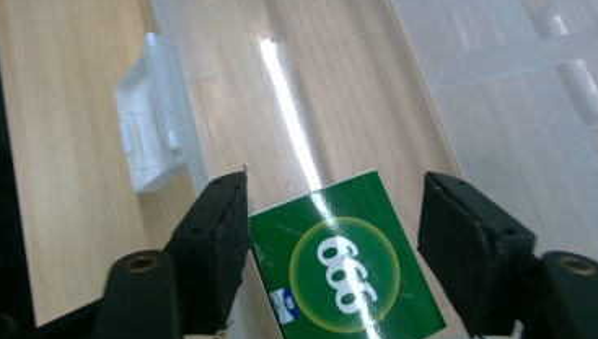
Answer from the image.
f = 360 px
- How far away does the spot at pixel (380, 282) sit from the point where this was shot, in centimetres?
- 16.9 centimetres.
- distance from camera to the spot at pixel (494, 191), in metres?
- 0.276 metres.
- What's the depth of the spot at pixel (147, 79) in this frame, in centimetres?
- 19.9 centimetres.
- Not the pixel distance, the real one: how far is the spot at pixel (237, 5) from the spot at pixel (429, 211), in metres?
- 0.268 metres.
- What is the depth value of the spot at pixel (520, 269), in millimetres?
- 69 millimetres.
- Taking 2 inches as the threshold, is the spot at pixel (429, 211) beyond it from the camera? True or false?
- True.
